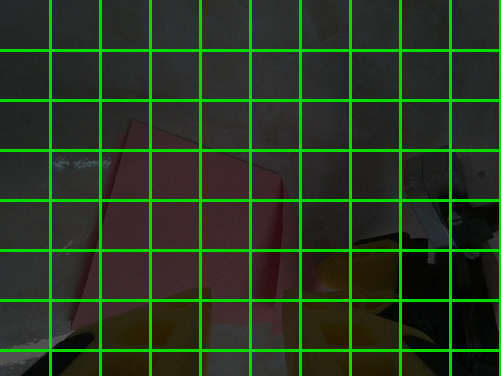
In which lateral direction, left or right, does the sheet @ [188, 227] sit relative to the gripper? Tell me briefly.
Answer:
With respect to the fingers, the sheet @ [188, 227] is located on the left.
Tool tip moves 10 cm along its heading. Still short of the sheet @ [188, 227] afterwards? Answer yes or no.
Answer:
no
